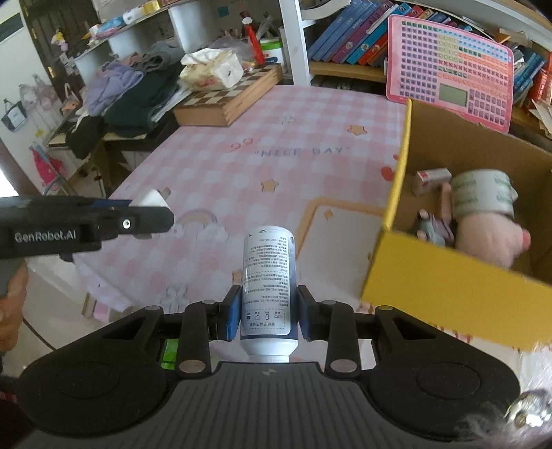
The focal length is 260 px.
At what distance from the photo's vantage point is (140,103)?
1.774 ft

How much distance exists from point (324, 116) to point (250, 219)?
0.918ft

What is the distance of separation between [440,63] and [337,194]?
430mm

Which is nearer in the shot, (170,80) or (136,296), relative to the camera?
(136,296)

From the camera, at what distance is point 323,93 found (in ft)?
1.76

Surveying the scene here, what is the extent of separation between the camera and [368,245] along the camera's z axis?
0.28m

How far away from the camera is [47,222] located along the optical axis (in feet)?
0.28

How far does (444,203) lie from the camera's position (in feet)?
0.85

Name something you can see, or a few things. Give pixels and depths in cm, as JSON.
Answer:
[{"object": "box", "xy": [445, 276], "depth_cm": 14.5}, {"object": "pink soft toy", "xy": [486, 238], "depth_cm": 17.4}, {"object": "tape roll", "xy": [481, 195], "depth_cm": 19.6}]

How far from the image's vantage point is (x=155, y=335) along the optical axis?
0.07 m

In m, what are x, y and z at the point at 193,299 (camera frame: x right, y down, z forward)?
(-0.083, 0.077, 0.274)

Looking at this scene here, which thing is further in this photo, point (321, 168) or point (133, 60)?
point (133, 60)

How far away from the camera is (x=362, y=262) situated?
26.6 centimetres

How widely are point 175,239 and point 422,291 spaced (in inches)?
11.69

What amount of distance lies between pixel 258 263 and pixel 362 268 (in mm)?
166

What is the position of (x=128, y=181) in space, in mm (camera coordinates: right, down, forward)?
(-273, -97, 449)

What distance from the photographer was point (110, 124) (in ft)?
1.84

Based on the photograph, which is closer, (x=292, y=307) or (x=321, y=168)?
(x=292, y=307)
